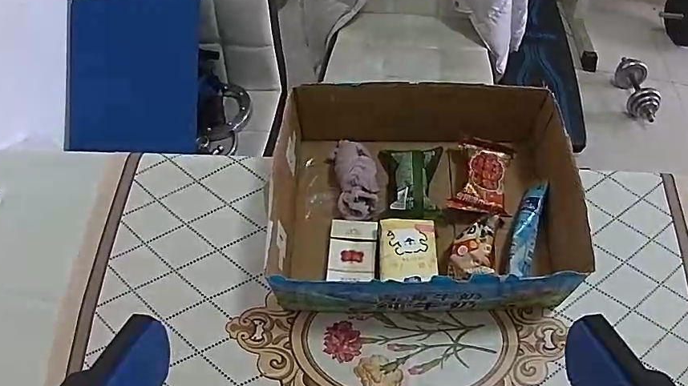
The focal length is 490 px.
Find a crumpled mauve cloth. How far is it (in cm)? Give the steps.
Position in the image: (358, 175)
Endpoints: (354, 141), (362, 220)
Size in the image = sqrt((362 - 354)**2 + (220 - 141)**2) = 79 px
True size ~ 10.0 cm
Depth = focal length * true size / size in the image = 490 * 10.0 / 79 = 62.0 cm
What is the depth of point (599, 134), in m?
1.588
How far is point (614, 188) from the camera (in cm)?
64.0
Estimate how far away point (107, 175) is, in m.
0.657
